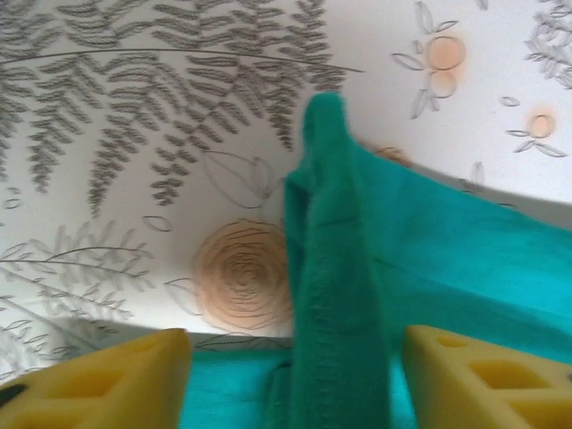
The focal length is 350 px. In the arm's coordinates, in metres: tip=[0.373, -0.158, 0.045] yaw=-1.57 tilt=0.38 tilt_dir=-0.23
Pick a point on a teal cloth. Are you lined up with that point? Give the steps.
Teal cloth: pixel (394, 250)
Where the gripper would land: (295, 342)
Offset right in the image ≈ 0.035 m
Offset up in the image ≈ 0.020 m
Image right, in the arm's axes = (cos(yaw), sin(yaw)) = (cos(-1.57), sin(-1.57)) = (0.001, -1.000)
Image up, in the arm's axes = (-sin(yaw), cos(yaw)) = (1.000, 0.001)
Move = offset right × image right + offset up × image up = 0.035 × (0.001, -1.000) + 0.020 × (1.000, 0.001) = (0.020, -0.035) m
New position = tip + move = (0.373, -0.158) + (0.020, -0.035) = (0.393, -0.193) m
Distance to move = √(0.020² + (-0.035)²) = 0.040 m
Lined up (within 0.02 m)? 0.040 ≥ 0.02, so no
